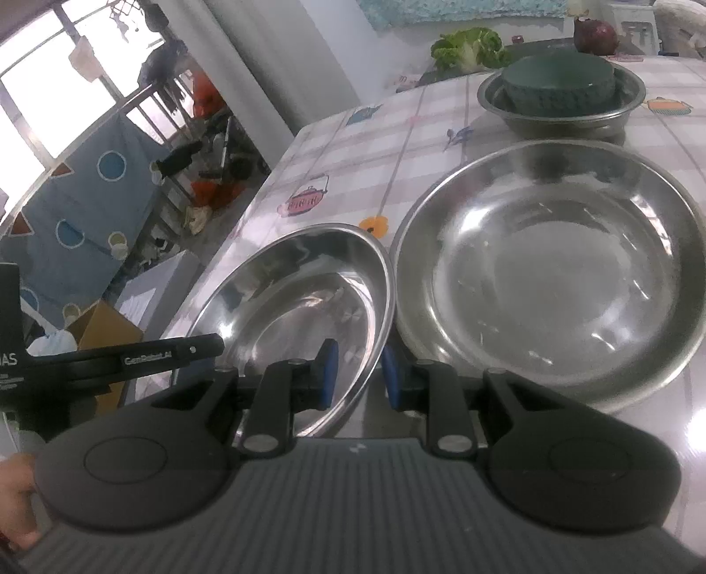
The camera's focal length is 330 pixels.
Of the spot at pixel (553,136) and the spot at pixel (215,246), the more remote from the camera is the spot at pixel (215,246).
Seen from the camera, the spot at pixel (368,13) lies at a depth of 1.7 meters.
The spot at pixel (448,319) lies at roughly 0.2 meters from the camera.
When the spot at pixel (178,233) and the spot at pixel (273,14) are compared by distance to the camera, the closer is the spot at pixel (273,14).
